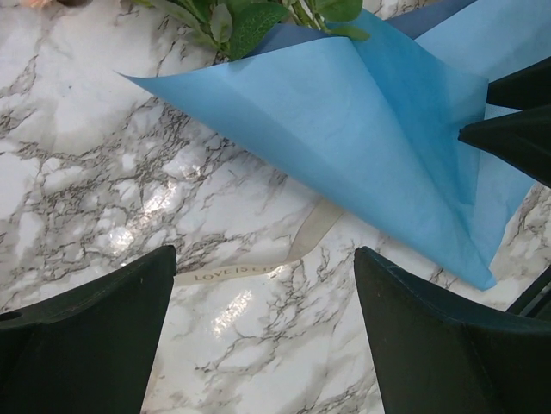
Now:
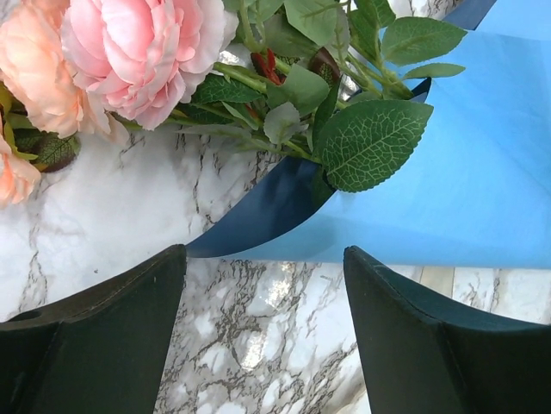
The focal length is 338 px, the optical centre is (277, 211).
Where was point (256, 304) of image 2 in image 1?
[171, 166]
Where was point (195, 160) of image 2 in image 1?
[168, 43]
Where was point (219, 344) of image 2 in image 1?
[134, 181]
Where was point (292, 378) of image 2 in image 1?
[177, 235]
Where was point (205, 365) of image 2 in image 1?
[117, 190]
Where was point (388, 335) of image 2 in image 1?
on the gripper
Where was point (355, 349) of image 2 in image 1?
[234, 240]
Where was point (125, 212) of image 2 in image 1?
[105, 56]
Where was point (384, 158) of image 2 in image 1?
[252, 44]
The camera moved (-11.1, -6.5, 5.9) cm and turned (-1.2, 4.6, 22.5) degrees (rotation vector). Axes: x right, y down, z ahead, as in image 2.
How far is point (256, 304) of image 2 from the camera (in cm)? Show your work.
Match in image 1: (171, 166)
Lens distortion: small
Without the rotation = (171, 166) rotated by (1.2, -4.6, -22.5) degrees = (130, 208)
Disparity in x = 130 − 256 = -126 px
Pixels from centre = 130 − 277 = -147 px
Depth = (focal length × move right − pixels from centre × move ahead) / disparity = (338 × (-11.1) − (-147) × 5.9) / (-126) = (-3751.8 − (-867.3)) / (-126) = -2884.5 / (-126) = 22.9 cm
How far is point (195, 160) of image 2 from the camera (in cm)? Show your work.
Match in image 1: (168, 43)
Lens distortion: small
Without the rotation = (168, 43) rotated by (1.2, -4.6, -22.5) degrees = (76, 90)
Disparity in x = 76 − 195 = -119 px
Pixels from centre = 76 − 277 = -201 px
Depth = (focal length × move right − pixels from centre × move ahead) / disparity = (338 × (-11.1) − (-201) × 5.9) / (-119) = (-3751.8 − (-1185.9)) / (-119) = -2565.9 / (-119) = 21.6 cm
